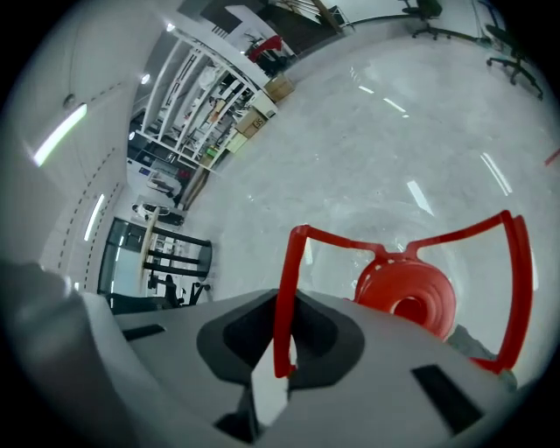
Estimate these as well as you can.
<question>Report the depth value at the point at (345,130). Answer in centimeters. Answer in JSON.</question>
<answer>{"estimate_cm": 75.1}</answer>
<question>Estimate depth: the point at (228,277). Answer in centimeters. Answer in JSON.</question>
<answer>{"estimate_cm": 113.8}</answer>
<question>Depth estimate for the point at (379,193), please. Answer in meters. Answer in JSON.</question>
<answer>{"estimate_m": 0.512}</answer>
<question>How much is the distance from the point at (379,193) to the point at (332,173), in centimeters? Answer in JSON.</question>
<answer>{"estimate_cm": 30.5}</answer>
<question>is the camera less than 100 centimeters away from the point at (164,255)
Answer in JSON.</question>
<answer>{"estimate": false}</answer>
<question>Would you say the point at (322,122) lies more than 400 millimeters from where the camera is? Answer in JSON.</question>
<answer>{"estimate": true}</answer>
